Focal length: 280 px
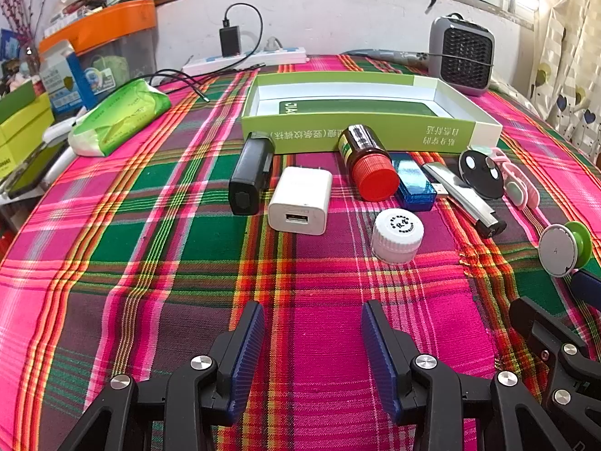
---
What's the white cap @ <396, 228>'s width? roughly 0.026 metres
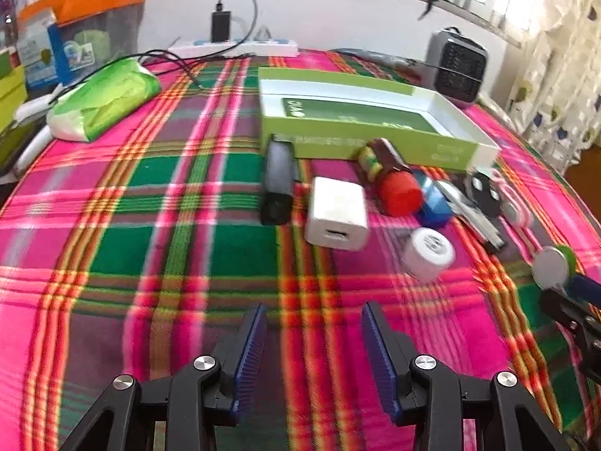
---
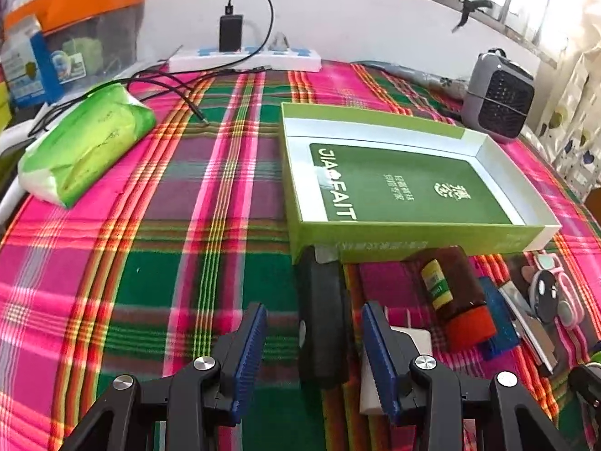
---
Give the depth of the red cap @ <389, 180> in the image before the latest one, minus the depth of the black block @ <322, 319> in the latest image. 0.060 metres
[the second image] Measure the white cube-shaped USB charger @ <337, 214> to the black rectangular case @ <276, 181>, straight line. roughly 0.038 metres
